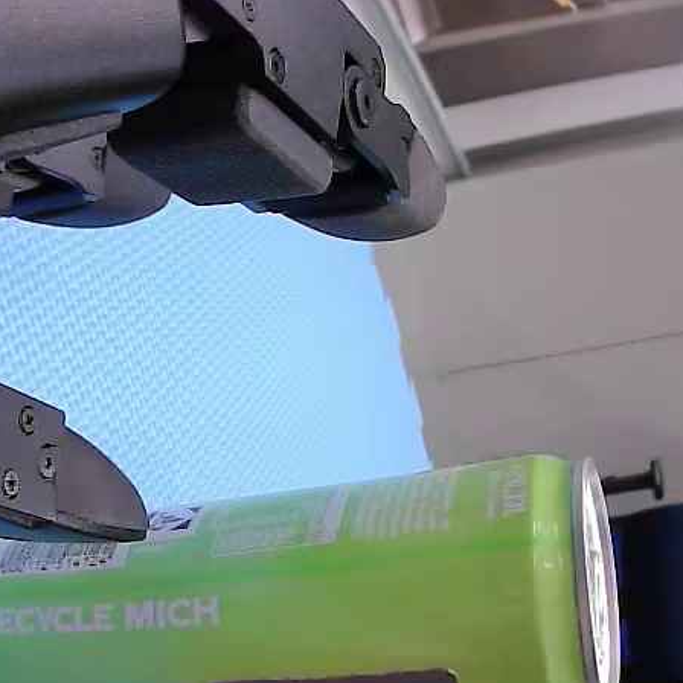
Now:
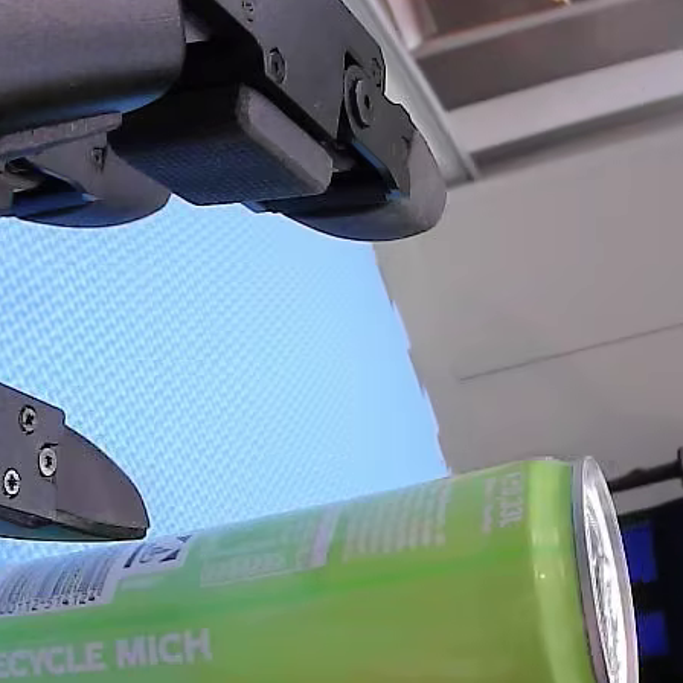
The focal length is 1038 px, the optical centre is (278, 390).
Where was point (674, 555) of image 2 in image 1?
[642, 565]
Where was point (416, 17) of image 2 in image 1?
[422, 13]
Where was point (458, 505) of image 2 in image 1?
[463, 493]
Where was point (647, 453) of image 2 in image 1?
[620, 462]
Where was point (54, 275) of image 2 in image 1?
[72, 246]
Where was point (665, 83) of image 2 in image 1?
[665, 96]
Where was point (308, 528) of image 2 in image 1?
[318, 506]
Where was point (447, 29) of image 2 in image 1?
[452, 26]
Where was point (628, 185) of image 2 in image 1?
[621, 194]
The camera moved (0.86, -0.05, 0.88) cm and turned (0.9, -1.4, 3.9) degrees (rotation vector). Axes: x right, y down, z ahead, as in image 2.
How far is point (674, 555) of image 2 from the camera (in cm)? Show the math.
Same point in image 1: (642, 565)
Lens distortion: too large to triangulate
Depth ≈ 221.6 cm
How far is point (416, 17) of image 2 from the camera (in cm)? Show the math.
Same point in image 1: (422, 13)
Lens distortion: too large to triangulate
Depth ≈ 235.8 cm
